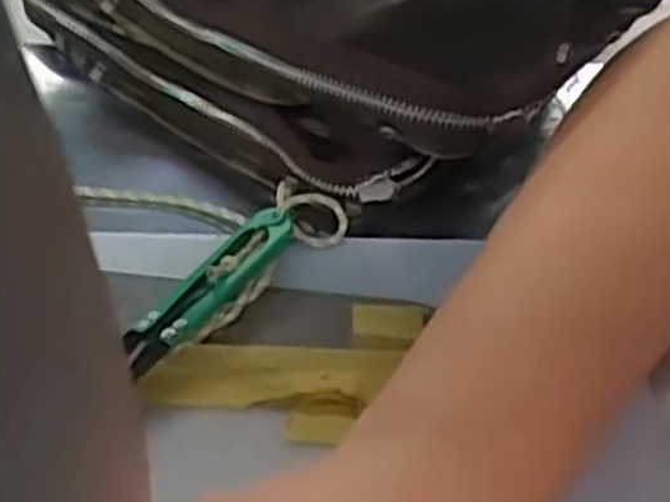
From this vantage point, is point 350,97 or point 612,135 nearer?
point 612,135

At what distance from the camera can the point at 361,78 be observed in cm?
33.9

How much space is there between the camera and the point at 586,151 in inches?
12.20

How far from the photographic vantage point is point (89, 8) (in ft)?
1.391

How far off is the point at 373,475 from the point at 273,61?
0.598 ft

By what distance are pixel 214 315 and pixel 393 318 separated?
62 mm

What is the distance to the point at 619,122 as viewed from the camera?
1.012 ft

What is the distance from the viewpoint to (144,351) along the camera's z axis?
0.314 m

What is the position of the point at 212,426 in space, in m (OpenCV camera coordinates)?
(-0.040, 0.057, 0.308)

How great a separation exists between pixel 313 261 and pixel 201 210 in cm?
5.1

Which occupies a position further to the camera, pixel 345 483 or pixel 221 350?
pixel 221 350

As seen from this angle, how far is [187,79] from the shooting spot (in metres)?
0.404

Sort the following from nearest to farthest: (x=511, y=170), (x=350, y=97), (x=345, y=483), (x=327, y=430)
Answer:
1. (x=345, y=483)
2. (x=327, y=430)
3. (x=350, y=97)
4. (x=511, y=170)

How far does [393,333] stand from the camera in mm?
331

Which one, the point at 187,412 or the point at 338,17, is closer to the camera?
the point at 187,412

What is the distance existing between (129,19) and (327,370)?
0.188m

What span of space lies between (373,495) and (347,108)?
0.544 ft

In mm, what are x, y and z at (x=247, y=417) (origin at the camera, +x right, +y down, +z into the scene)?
(-29, 54, 309)

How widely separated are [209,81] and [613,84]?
159mm

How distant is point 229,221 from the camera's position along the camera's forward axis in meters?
0.368

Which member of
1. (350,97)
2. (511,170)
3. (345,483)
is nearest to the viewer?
(345,483)

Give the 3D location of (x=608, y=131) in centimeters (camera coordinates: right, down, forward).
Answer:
(8.7, -3.8, 30.9)

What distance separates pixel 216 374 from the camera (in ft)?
1.033
